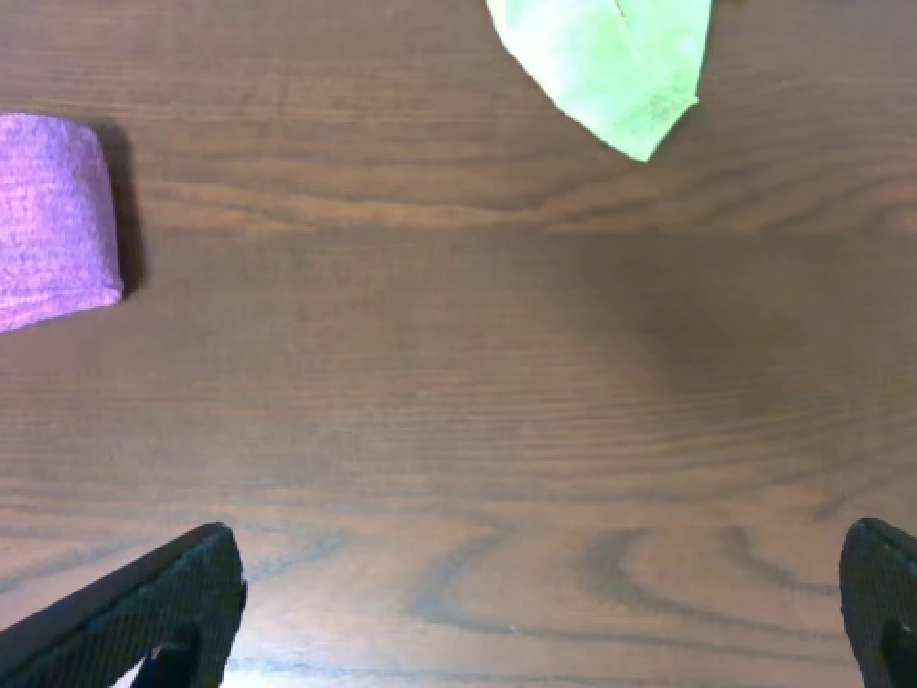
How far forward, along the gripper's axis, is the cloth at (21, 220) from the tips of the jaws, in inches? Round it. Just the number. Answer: 10
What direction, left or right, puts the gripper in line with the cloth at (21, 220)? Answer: left
